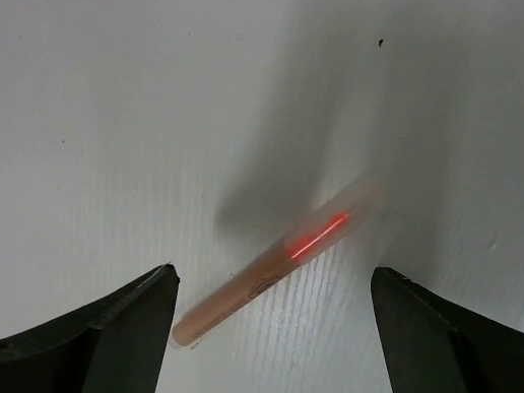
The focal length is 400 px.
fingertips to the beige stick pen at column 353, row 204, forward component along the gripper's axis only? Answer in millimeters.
17 millimeters
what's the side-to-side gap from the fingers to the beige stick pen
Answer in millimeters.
right: 29 millimeters
